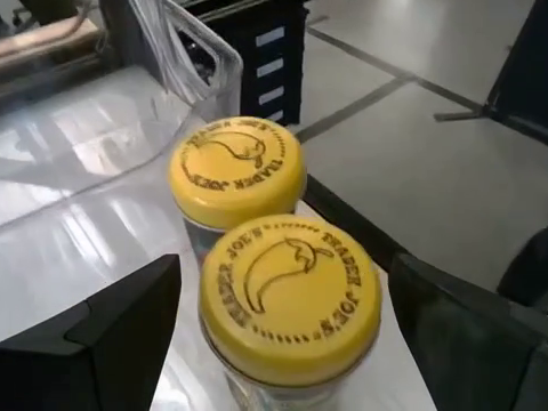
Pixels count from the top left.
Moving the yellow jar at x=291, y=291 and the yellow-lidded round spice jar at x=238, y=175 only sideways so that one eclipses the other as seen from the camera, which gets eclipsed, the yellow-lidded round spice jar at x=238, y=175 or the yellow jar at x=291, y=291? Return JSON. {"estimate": "the yellow-lidded round spice jar"}
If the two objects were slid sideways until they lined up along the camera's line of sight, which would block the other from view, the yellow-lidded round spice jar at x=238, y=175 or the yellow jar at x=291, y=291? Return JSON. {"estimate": "the yellow jar"}
